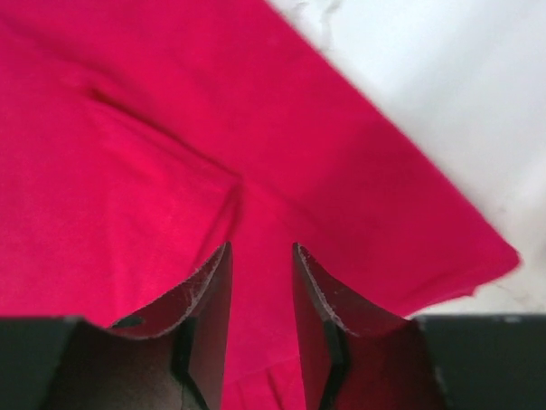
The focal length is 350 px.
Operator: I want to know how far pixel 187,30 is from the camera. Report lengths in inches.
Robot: 7.1 inches
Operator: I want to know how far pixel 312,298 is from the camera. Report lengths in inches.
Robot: 3.7 inches
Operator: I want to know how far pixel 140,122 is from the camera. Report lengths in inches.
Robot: 7.4 inches
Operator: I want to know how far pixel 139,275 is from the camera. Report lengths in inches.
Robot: 8.2 inches
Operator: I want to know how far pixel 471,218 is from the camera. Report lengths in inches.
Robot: 8.0 inches
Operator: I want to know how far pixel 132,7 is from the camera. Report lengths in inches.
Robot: 7.0 inches
